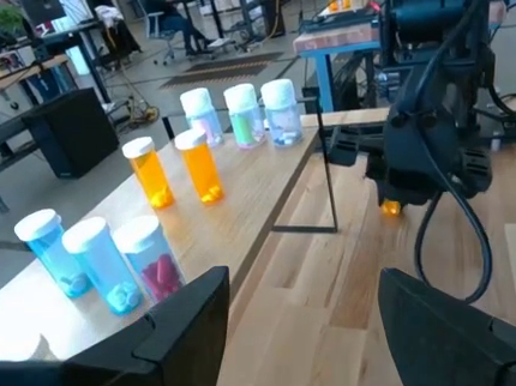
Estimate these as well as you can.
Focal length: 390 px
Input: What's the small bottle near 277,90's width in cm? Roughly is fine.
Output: Close to 3 centimeters.
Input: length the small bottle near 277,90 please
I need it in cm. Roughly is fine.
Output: Roughly 7 centimeters.
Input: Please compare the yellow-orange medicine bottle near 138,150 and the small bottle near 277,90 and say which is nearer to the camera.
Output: The yellow-orange medicine bottle, I think.
